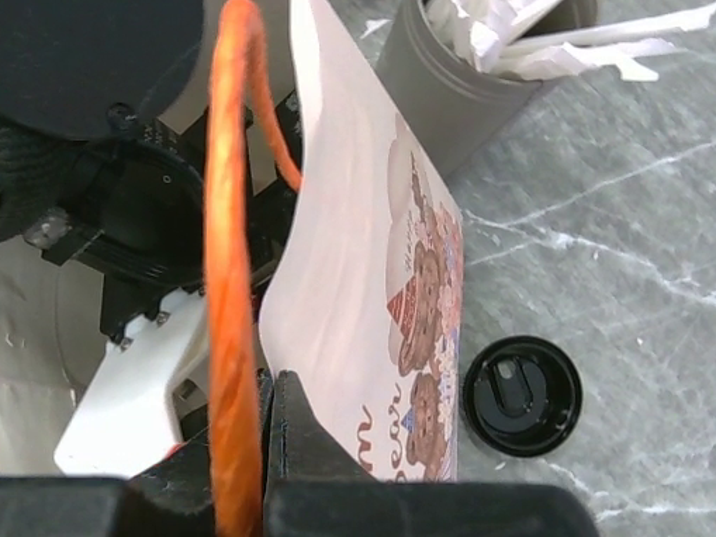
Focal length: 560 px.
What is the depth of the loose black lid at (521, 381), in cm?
41.1
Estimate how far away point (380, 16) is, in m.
0.456
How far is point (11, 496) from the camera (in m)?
0.034
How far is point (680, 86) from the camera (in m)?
0.471
